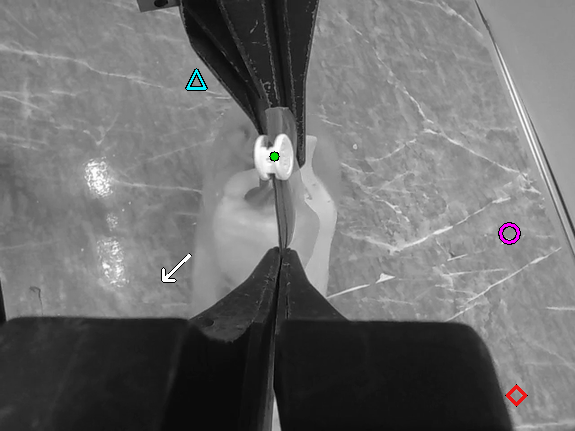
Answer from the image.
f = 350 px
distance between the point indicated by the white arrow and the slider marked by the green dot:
32.5 cm
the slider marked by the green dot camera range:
11.9 cm
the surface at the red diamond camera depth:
45.7 cm
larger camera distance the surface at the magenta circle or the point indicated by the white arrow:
the surface at the magenta circle
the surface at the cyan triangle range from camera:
44.9 cm
